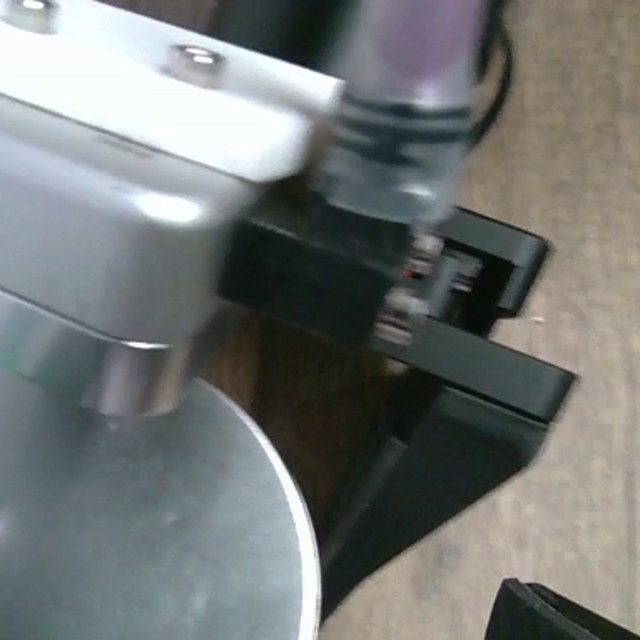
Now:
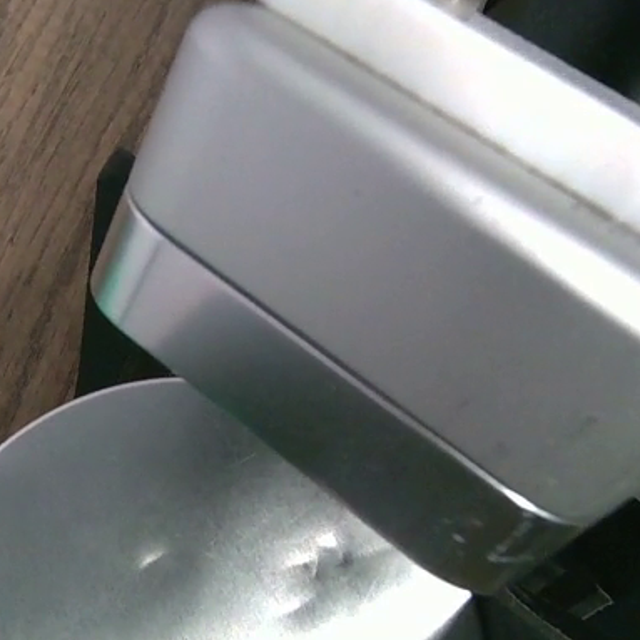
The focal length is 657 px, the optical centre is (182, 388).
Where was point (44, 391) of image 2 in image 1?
out of view
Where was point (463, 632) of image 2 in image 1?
moved
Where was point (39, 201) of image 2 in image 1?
out of view
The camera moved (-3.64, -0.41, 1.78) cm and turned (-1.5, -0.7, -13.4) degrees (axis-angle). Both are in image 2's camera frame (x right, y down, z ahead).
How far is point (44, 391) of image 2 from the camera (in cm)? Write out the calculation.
Same point in image 1: out of view, so can't triangulate
Estimated depth ≈ 16.7 cm
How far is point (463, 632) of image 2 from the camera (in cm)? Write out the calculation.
Same point in image 1: it moved, so can't triangulate
Estimated depth ≈ 8.8 cm
